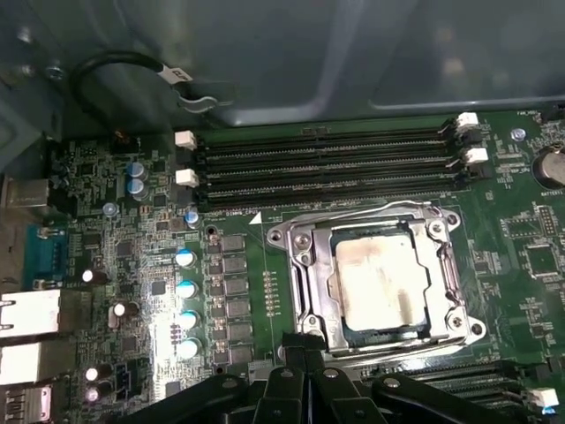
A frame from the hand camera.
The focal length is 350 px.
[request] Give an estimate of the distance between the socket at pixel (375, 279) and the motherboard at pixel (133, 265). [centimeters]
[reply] 11.9cm
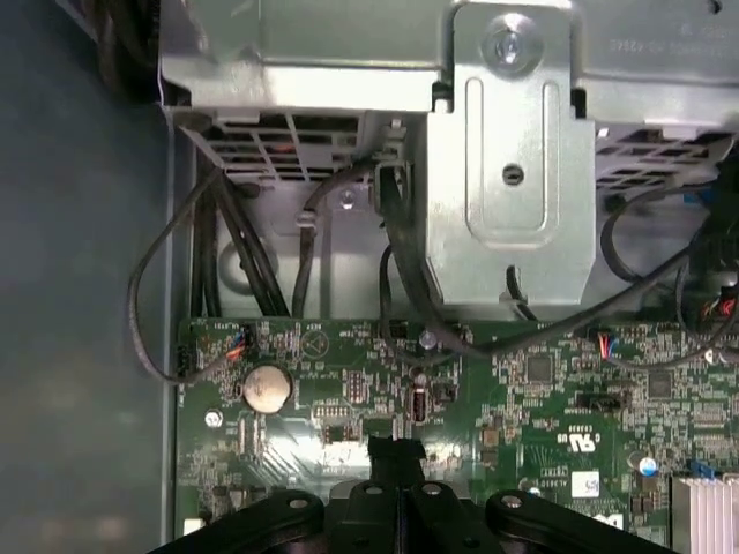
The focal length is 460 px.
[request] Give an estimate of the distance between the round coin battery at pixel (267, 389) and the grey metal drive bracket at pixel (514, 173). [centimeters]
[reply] 13.4cm
